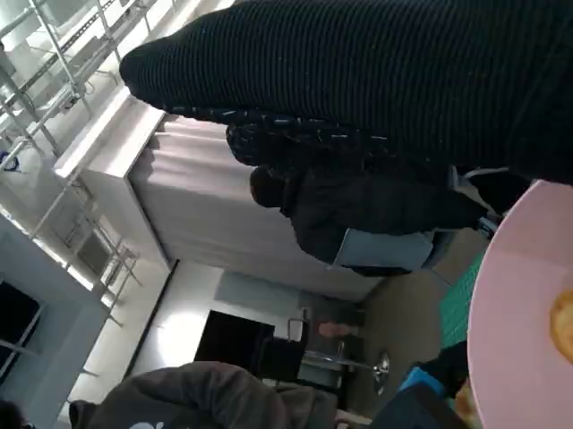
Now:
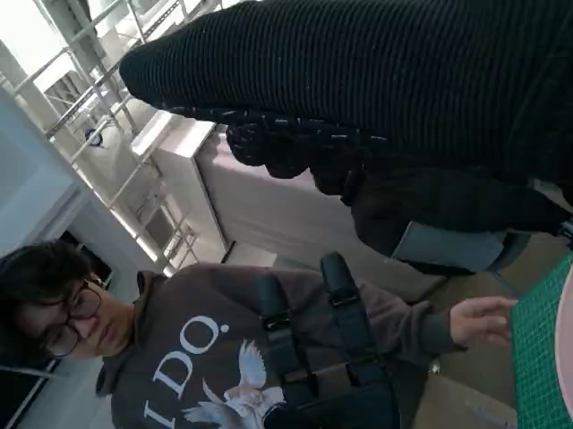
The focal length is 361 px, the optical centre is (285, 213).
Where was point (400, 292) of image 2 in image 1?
[346, 296]
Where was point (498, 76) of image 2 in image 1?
on the gripper
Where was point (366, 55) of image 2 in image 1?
on the gripper
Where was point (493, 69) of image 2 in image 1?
on the gripper
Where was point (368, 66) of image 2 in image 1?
on the gripper
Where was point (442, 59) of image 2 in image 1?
on the gripper
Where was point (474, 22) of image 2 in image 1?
on the gripper
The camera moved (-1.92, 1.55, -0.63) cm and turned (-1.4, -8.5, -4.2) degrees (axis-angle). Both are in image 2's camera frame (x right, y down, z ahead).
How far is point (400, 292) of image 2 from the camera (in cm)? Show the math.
Same point in image 1: (346, 296)
Lens distortion: small
Corrected for the turn = (346, 296) rotated by (1.4, 8.5, 4.2) degrees = (396, 296)
Parallax in x = 396 - 400 = -4 px, too small to triangulate
Estimated depth ≈ 164.9 cm
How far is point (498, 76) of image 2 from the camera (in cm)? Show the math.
Same point in image 1: it moves with the camera, so can't triangulate
Estimated depth ≈ 6.0 cm
